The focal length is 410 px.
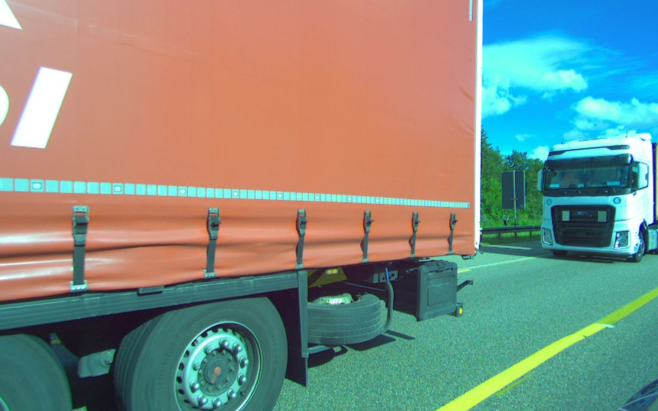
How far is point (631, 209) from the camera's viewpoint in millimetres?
12333

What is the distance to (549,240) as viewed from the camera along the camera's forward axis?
13.9 meters

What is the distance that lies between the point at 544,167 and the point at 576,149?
1.14 metres

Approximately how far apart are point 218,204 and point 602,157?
1375 cm

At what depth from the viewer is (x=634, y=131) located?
14.0m

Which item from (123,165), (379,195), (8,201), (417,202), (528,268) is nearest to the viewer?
(8,201)

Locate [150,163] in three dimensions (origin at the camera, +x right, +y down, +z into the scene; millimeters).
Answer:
(-1043, -234, 2318)

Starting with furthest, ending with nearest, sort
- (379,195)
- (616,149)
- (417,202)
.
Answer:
(616,149), (417,202), (379,195)

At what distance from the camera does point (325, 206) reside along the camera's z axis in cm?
340

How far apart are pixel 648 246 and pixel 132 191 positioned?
16.2 metres

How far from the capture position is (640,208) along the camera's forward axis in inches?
496

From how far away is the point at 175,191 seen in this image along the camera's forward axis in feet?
6.83

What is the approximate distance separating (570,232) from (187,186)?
14.0 metres

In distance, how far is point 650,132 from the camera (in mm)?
13787

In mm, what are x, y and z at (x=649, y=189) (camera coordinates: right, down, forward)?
(9932, -479, 13305)

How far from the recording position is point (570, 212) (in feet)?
43.7

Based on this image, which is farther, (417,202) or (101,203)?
(417,202)

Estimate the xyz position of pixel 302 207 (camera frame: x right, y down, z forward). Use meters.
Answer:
(-0.21, 0.02, 3.21)

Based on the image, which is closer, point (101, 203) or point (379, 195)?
point (101, 203)

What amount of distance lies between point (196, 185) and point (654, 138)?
53.5ft

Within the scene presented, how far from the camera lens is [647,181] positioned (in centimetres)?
1240

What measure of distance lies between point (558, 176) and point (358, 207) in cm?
1317

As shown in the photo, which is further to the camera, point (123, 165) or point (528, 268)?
point (528, 268)
